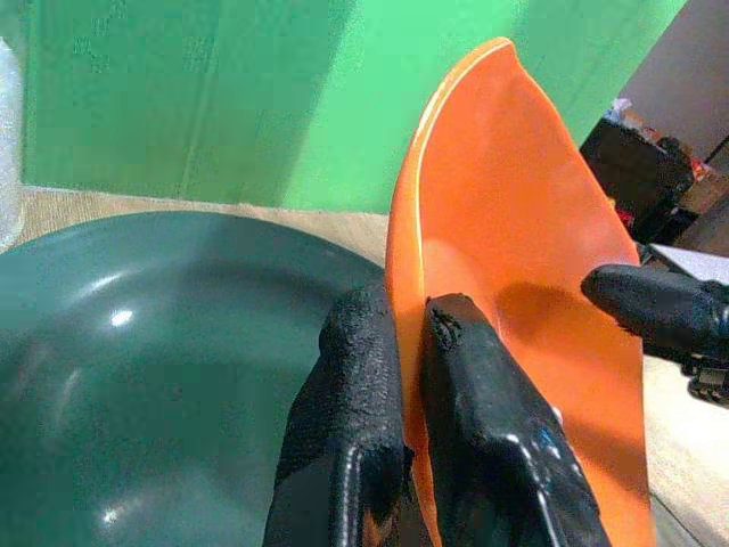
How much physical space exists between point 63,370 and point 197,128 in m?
0.169

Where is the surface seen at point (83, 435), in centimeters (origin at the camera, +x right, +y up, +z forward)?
(-10.0, -5.8, 16.2)

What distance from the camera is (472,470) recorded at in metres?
0.060

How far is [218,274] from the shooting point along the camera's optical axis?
0.231m

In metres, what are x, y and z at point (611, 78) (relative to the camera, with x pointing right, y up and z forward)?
(0.261, 0.208, 0.495)

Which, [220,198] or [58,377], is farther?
[220,198]

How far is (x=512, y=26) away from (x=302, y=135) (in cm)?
19.3

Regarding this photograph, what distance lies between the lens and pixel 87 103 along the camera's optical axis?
0.797 feet

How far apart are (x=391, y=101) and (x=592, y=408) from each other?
10.02 inches

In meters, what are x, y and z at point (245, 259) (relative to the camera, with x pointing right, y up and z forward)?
(-0.064, 0.007, 0.243)

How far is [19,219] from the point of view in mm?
213

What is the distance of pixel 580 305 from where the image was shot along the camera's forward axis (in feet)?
0.745

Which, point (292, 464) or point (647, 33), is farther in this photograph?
point (647, 33)

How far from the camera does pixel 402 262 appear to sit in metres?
0.091

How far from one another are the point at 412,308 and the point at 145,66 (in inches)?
9.24

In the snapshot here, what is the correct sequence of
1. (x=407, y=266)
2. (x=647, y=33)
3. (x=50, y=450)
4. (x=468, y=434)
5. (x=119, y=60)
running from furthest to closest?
1. (x=647, y=33)
2. (x=119, y=60)
3. (x=50, y=450)
4. (x=407, y=266)
5. (x=468, y=434)

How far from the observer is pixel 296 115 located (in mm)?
317

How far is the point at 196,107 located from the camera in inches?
10.86

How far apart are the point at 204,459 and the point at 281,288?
101mm

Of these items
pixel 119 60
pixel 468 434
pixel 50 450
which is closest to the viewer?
pixel 468 434

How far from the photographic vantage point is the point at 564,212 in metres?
0.224

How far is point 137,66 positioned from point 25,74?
0.050 meters

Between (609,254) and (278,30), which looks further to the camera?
(278,30)
